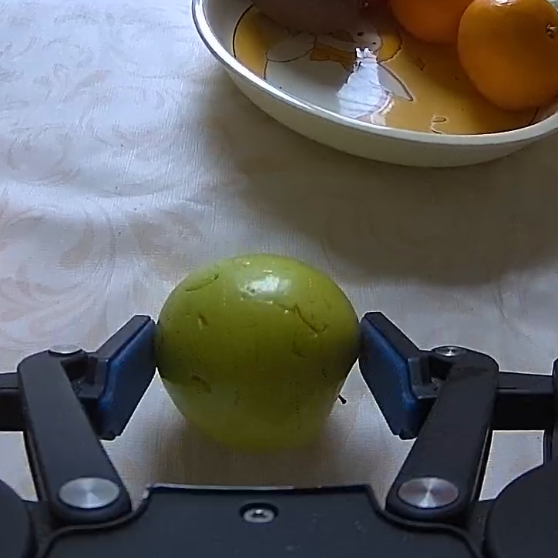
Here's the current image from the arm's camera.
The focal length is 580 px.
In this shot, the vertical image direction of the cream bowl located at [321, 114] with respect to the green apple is up.
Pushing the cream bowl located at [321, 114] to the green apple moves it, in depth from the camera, closer
